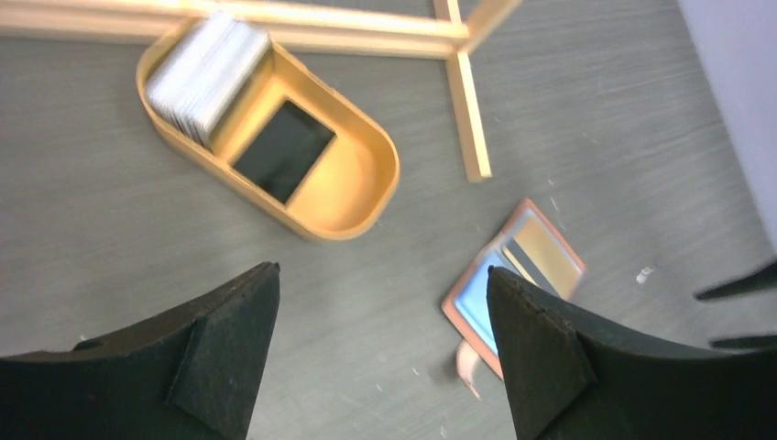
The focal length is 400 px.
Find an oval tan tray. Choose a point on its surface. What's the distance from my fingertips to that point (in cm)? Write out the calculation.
Where the fingertips would meet: at (381, 270), depth ~ 14.9 cm
Oval tan tray: at (333, 208), depth ~ 32.9 cm
Forward = object depth - fingertip depth = 32.9 - 14.9 = 18.0 cm
Right of the fingertips ~ -4.3 cm
Down from the fingertips ~ -2.9 cm
Total distance = sqrt(forward**2 + right**2 + down**2) = sqrt(18.0**2 + (-4.3)**2 + (-2.9)**2) = 18.7 cm
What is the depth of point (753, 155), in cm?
57.7
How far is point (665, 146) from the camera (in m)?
0.51
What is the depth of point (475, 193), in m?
0.39
